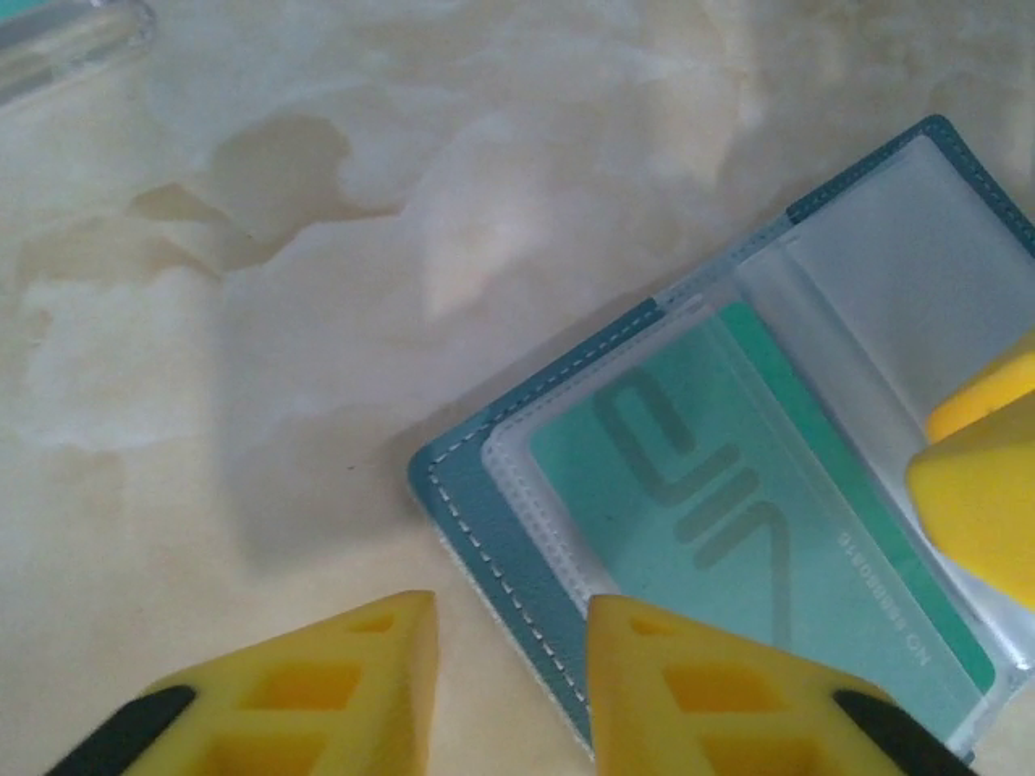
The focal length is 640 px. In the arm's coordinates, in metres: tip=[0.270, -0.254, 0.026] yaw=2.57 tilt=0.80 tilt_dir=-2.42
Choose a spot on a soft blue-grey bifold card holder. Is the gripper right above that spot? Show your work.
Soft blue-grey bifold card holder: at (461, 506)
Going straight down, the gripper lands at: (500, 623)
Error right in the image ≈ -0.007 m
Error up in the image ≈ 0.018 m
Image right, in the arm's axes = (cos(yaw), sin(yaw)) = (cos(2.57), sin(2.57)) = (-0.841, 0.541)
Image up, in the arm's axes = (-sin(yaw), cos(yaw)) = (-0.541, -0.841)
Move = error right × image right + error up × image up = -0.007 × (-0.841, 0.541) + 0.018 × (-0.541, -0.841) = (-0.004, -0.019) m
Target = tip + move = (0.270, -0.254) + (-0.004, -0.019) = (0.266, -0.273) m
Length of the move = √((-0.004)² + (-0.019)²) = 0.019 m
Lined up (within 0.02 m)? 0.019 < 0.02, so yes
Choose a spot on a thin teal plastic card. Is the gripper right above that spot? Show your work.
Thin teal plastic card: at (728, 503)
Going straight down, the gripper lands at: (500, 623)
Error right in the image ≈ 0.040 m
Error up in the image ≈ 0.020 m
Image right, in the arm's axes = (cos(yaw), sin(yaw)) = (cos(2.57), sin(2.57)) = (-0.841, 0.541)
Image up, in the arm's axes = (-sin(yaw), cos(yaw)) = (-0.541, -0.841)
Move = error right × image right + error up × image up = 0.040 × (-0.841, 0.541) + 0.020 × (-0.541, -0.841) = (-0.044, 0.005) m
Target = tip + move = (0.270, -0.254) + (-0.044, 0.005) = (0.226, -0.249) m
Length of the move = √((-0.044)² + 0.005²) = 0.044 m
Lined up (within 0.02 m)? 0.044 ≥ 0.02, so no
